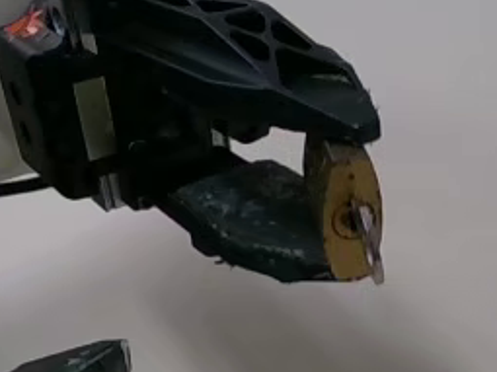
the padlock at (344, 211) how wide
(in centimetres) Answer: 1.2cm
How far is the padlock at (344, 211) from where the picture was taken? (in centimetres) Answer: 14.1cm
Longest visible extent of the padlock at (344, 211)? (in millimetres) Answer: 26mm
